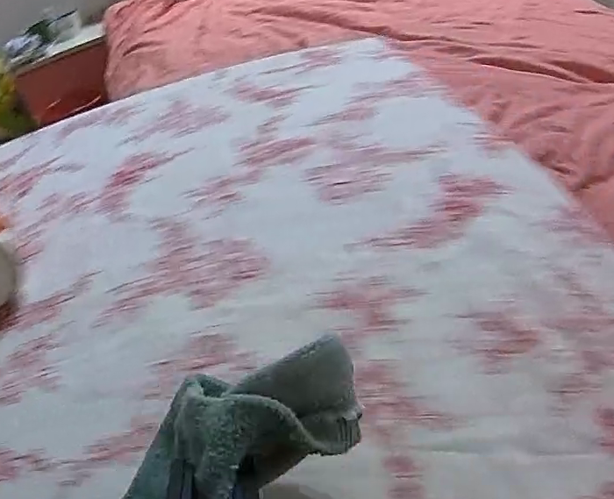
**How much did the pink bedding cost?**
I can't tell what the bedding cost from a photo.

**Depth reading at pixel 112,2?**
196.3 cm

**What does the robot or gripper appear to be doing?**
It seems to be handling a cloth, perhaps to move or fold it, over a patterned surface.

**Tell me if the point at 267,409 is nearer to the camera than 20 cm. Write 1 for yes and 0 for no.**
1

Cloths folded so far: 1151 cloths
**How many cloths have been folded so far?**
1151 cloths have been folded so far.

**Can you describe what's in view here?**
A white surface with a blurry red or pink pattern fills most of the view, with a grayish-green cloth in the foreground. Behind it is rumpled coral-pink bedding, and some small items sit on a surface in the top left corner.

